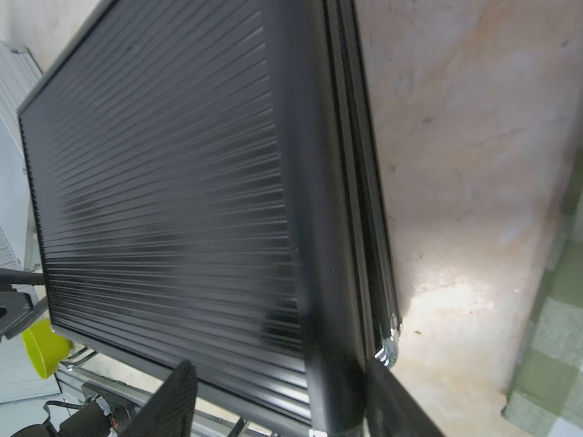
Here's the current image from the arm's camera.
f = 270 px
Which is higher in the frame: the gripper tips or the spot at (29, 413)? the gripper tips
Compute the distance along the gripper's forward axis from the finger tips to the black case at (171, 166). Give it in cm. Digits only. 5.9
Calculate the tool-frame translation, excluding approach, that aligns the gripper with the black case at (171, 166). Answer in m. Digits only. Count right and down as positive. [-0.053, -0.050]
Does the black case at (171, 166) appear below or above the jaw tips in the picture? above
